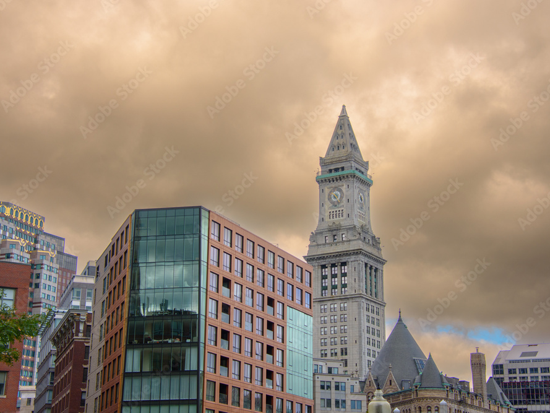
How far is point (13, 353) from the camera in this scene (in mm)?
46945

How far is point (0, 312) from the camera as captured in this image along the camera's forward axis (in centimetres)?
4723

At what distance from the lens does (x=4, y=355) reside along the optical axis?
50.9 metres

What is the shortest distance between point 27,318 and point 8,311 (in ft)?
7.31

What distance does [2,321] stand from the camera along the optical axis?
4710cm

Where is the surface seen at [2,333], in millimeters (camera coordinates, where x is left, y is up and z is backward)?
(16220, -7554, -45508)

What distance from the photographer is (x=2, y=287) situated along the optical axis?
59.2 meters

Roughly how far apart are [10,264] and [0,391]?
967cm

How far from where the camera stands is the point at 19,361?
54.9 m

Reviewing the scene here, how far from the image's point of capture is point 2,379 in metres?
58.2

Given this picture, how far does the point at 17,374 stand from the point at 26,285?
6.98 meters

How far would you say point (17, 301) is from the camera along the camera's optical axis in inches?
2345

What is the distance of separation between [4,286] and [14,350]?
42.5 feet

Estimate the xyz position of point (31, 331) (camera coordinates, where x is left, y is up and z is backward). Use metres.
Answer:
(15.37, -7.88, -48.16)

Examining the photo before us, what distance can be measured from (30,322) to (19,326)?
3.55 ft

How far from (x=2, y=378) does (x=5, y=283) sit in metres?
7.18

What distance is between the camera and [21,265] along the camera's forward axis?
60493 mm

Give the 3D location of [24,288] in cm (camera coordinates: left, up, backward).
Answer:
(1967, -646, -5996)
